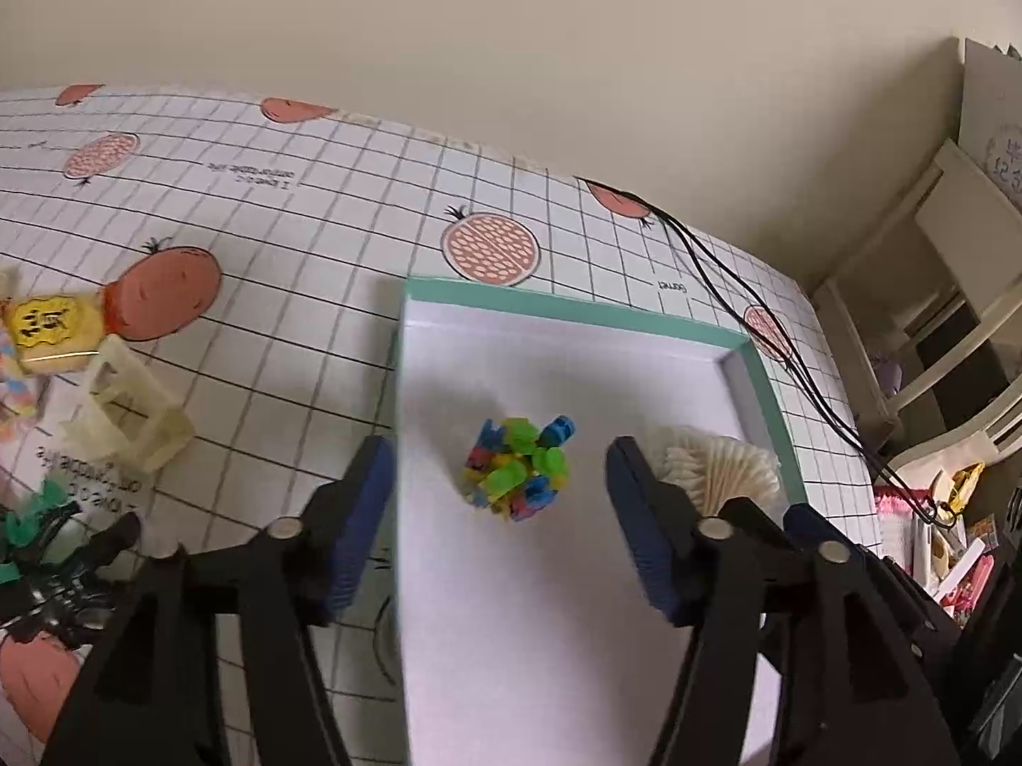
[INFO] the multicoloured block toy grasp width: 4.0 cm
